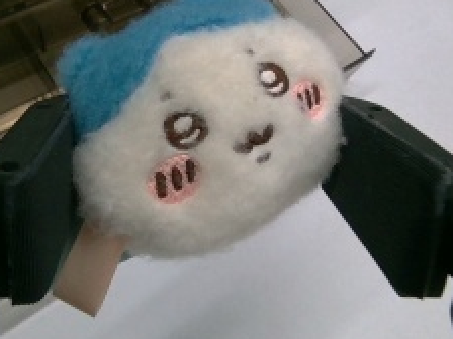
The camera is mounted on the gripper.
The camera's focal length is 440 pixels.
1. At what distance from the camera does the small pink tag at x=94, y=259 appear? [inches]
About 3.5 in
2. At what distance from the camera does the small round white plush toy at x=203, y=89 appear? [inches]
About 3.3 in
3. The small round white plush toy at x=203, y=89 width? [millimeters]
About 58 mm
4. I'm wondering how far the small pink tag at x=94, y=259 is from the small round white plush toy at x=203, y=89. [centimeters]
About 4.1 cm
